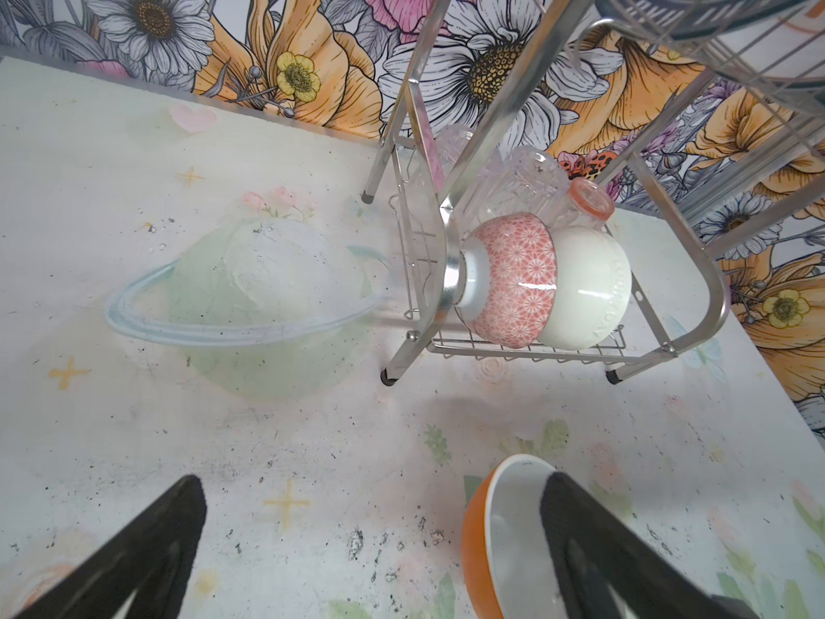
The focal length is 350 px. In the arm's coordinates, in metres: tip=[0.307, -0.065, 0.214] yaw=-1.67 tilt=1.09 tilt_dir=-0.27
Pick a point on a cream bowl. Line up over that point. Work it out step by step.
Cream bowl: pixel (590, 289)
Where the gripper would land: (285, 534)
Error right in the picture ≈ 0.212 m
Error up in the picture ≈ 0.157 m
Picture right, in the arm's axes = (cos(yaw), sin(yaw)) = (cos(-1.67), sin(-1.67)) = (-0.099, -0.995)
Picture up, in the arm's axes = (-sin(yaw), cos(yaw)) = (0.995, -0.099)
Move = error right × picture right + error up × picture up = 0.212 × (-0.099, -0.995) + 0.157 × (0.995, -0.099) = (0.135, -0.226) m
Goal = tip + move = (0.307, -0.065) + (0.135, -0.226) = (0.442, -0.291) m
Distance to move = √(0.135² + (-0.226)²) = 0.263 m
Lined up to begin with (within 0.02 m)? 0.263 ≥ 0.02, so no
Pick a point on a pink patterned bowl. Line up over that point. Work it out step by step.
Pink patterned bowl: pixel (510, 279)
Where the gripper would land: (285, 534)
Error right in the picture ≈ 0.136 m
Error up in the picture ≈ 0.152 m
Picture right, in the arm's axes = (cos(yaw), sin(yaw)) = (cos(-1.67), sin(-1.67)) = (-0.099, -0.995)
Picture up, in the arm's axes = (-sin(yaw), cos(yaw)) = (0.995, -0.099)
Move = error right × picture right + error up × picture up = 0.136 × (-0.099, -0.995) + 0.152 × (0.995, -0.099) = (0.138, -0.150) m
Goal = tip + move = (0.307, -0.065) + (0.138, -0.150) = (0.445, -0.215) m
Distance to move = √(0.138² + (-0.150)²) = 0.204 m
Lined up to begin with (within 0.02 m)? 0.204 ≥ 0.02, so no
